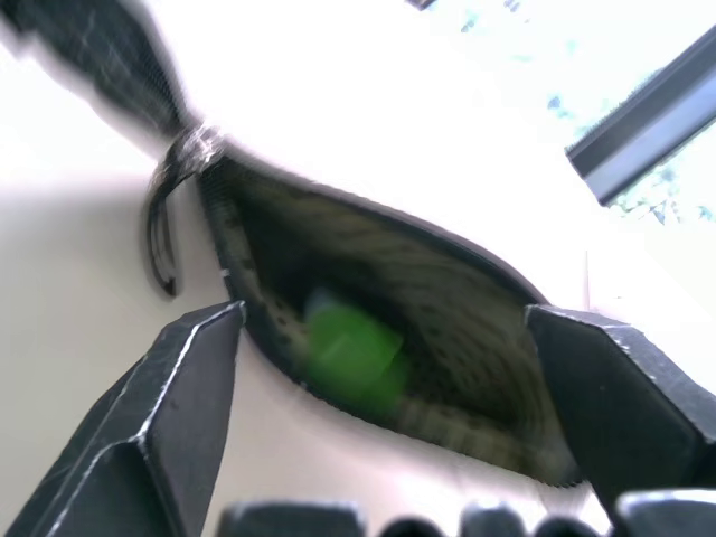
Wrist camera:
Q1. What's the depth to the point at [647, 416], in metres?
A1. 0.064 m

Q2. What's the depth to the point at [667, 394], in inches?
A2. 2.4 in

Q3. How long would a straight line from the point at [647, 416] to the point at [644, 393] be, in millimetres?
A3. 3 mm

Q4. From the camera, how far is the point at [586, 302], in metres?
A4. 0.399 m

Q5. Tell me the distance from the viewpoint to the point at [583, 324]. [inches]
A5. 3.1 in

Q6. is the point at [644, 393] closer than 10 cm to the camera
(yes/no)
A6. yes

